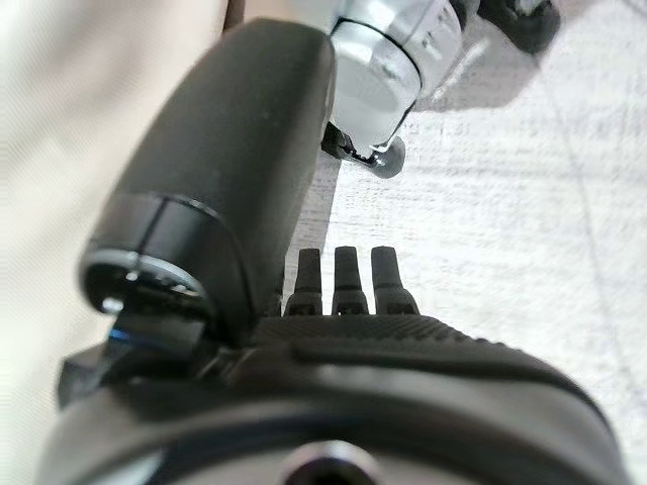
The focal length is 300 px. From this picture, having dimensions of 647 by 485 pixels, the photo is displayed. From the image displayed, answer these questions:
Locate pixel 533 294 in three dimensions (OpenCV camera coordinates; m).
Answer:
(0.393, 0.090, 0.513)

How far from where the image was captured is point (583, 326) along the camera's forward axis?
49.5cm

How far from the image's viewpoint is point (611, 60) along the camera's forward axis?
45.5 cm

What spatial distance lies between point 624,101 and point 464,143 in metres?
0.23

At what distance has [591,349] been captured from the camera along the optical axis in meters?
0.49

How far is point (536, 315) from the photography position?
1.687 ft

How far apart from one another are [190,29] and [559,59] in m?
0.55

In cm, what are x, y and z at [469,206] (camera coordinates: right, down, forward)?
(29.6, -5.9, 53.2)

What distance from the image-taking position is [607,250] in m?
0.48

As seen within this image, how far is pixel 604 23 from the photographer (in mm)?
453

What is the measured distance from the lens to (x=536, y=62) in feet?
1.60

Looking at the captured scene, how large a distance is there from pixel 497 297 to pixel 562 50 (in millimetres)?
409

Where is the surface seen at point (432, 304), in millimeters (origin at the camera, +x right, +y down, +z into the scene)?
(244, 118, 562)

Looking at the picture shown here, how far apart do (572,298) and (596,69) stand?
1.187ft

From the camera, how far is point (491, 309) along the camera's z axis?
1.751ft

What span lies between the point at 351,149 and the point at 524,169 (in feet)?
0.93

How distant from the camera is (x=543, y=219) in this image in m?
0.50

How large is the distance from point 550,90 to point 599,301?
0.35m
